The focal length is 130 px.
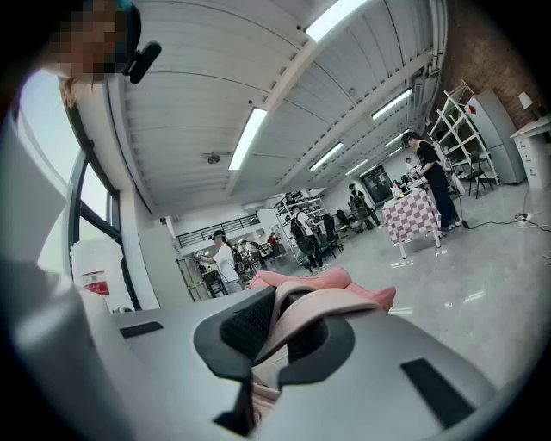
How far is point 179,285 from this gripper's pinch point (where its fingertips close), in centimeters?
199.7

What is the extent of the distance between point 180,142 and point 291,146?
2489 mm

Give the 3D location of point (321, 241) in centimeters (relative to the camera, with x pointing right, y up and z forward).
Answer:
(115.6, -52.7, 330.2)

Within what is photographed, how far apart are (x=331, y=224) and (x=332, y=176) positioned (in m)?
2.327

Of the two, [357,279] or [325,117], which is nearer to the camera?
[357,279]

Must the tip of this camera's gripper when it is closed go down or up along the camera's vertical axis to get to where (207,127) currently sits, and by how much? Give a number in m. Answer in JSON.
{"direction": "up", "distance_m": 1.515}

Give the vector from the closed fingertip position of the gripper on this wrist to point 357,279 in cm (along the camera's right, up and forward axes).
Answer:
(126.2, -85.5, 165.1)

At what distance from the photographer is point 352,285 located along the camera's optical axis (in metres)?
0.880

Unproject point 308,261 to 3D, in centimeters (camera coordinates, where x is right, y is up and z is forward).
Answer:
(91.7, -117.5, 369.4)

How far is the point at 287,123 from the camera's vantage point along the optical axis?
225.1cm

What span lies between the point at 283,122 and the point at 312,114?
65.8 cm

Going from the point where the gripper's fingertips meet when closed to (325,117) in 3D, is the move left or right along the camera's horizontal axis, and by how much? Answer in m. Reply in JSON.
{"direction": "right", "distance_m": 1.087}

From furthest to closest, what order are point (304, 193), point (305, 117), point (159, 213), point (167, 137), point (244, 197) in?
point (304, 193) → point (244, 197) → point (159, 213) → point (305, 117) → point (167, 137)

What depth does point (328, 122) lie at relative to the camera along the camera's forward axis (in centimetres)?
260.8

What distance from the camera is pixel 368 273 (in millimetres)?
1742

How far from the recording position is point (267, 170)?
11.980 feet

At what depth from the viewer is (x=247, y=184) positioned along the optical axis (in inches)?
155.33

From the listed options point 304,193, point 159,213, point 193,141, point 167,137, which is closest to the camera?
point 167,137

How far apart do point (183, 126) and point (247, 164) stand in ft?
5.629

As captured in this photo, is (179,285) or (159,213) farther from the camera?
(159,213)

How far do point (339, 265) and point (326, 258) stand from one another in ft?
3.065

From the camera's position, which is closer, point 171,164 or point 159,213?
point 171,164

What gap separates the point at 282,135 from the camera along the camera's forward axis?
2.548 metres

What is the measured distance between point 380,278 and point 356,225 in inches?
143.34

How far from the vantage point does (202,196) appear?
10.567 feet

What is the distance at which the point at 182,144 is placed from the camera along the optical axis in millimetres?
1656

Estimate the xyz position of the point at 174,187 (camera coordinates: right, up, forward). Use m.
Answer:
(-2.304, 0.766, 2.422)
